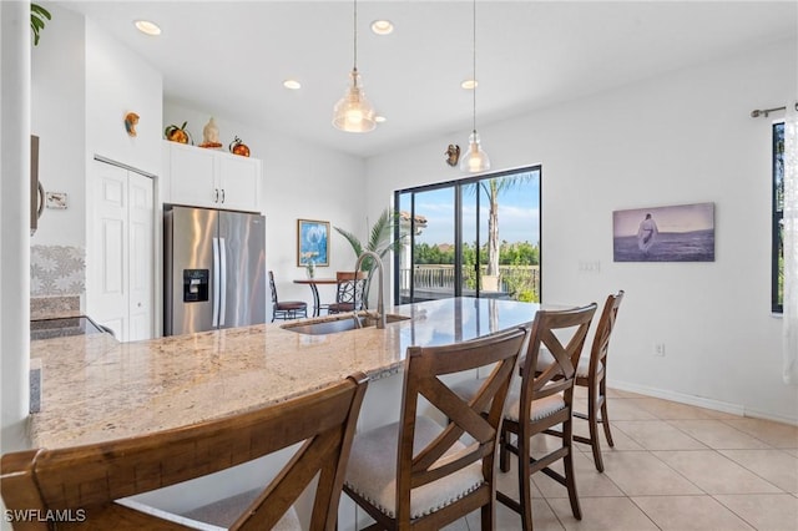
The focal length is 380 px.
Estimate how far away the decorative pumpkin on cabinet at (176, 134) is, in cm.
359.4
